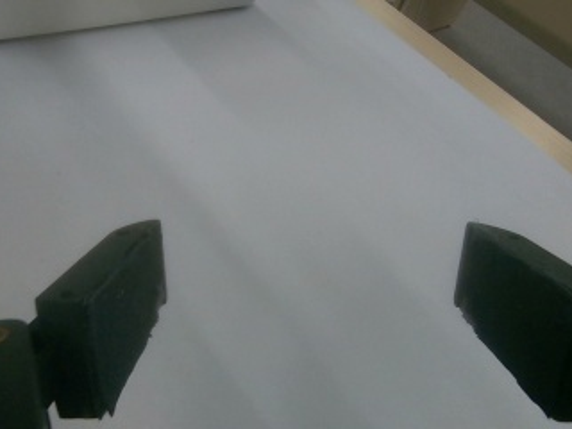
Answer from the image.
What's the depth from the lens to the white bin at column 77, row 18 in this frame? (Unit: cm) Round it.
27 cm
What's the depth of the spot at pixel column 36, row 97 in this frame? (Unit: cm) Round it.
24 cm
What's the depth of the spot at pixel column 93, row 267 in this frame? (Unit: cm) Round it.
7 cm
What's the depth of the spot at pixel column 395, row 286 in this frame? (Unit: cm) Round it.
23 cm
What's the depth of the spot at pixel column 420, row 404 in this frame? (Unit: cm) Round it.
19 cm
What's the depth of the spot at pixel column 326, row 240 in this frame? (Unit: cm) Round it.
23 cm
